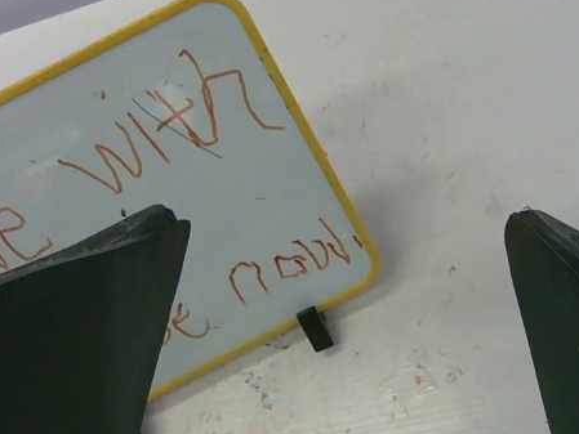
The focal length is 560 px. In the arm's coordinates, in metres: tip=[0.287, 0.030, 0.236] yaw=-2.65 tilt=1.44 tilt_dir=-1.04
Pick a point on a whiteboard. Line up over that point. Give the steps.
Whiteboard: at (159, 121)
Spot straight below the gripper: (446, 375)
Gap right in the picture ≈ -0.121 m
Gap up in the picture ≈ 0.101 m
Picture right, in the arm's axes = (cos(yaw), sin(yaw)) = (cos(-2.65), sin(-2.65)) = (-0.882, -0.472)
Picture up, in the arm's axes = (-sin(yaw), cos(yaw)) = (0.472, -0.882)
Move = gap right · picture right + gap up · picture up = -0.121 · (-0.882, -0.472) + 0.101 · (0.472, -0.882) = (0.154, -0.032) m
Goal = tip + move = (0.287, 0.030) + (0.154, -0.032) = (0.441, -0.002) m
Distance to move = √(0.154² + (-0.032)²) = 0.157 m
Lined up before the move (within 0.02 m)? 0.157 ≥ 0.02, so no
